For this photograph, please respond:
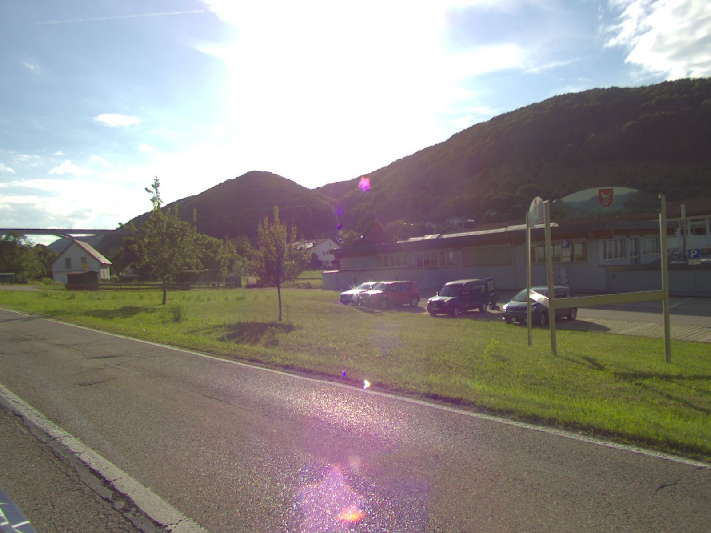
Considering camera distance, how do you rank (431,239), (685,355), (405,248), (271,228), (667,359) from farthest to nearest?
(431,239) → (405,248) → (271,228) → (685,355) → (667,359)

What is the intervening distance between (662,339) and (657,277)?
704 inches

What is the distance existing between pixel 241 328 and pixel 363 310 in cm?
1294

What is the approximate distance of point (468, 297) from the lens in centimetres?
2406

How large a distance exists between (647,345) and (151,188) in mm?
24748

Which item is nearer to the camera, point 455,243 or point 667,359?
point 667,359

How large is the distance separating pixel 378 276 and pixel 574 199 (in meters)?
38.3

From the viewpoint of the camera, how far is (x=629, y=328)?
1839 centimetres

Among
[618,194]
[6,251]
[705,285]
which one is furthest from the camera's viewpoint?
[6,251]

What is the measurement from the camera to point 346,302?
3040 cm

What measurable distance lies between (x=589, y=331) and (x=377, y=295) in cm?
1260

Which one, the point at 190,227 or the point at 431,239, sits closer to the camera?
the point at 190,227

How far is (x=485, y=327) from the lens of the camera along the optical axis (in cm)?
1889

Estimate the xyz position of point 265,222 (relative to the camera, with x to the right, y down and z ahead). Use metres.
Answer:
(-3.68, -1.75, 17.95)

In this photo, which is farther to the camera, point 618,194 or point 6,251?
point 6,251

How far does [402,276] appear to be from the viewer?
4512 cm

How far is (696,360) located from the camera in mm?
10349

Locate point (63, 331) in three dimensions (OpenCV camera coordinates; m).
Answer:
(-7.43, 1.62, 10.98)

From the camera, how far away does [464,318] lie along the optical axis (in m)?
22.7

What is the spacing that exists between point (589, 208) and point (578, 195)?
13.7 inches

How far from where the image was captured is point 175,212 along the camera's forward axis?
24.6 meters

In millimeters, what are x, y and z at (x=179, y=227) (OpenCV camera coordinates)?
(-10350, -2245, 25586)

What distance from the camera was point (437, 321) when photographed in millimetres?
21293
